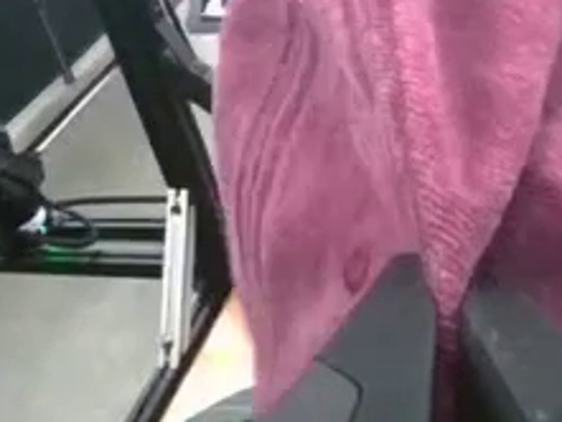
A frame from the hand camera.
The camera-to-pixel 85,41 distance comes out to 365.2 centimetres.
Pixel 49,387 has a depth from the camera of 208.0 centimetres.
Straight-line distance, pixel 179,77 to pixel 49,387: 157.3 centimetres.
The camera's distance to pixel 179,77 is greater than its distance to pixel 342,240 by 55.5 centimetres.
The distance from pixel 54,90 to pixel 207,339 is 296.0 centimetres.
